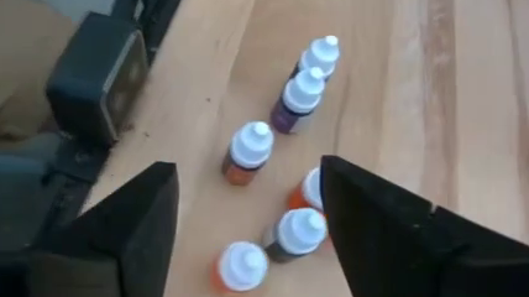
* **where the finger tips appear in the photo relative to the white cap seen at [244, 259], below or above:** above
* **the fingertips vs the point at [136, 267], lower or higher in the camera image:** higher
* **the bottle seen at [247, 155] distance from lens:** 17.4 centimeters
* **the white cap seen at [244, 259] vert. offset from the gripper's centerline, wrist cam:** 4.9 centimeters down
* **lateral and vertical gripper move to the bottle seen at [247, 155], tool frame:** 0.5 centimeters right, then 2.7 centimeters down
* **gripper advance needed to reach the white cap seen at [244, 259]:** 2.1 centimeters
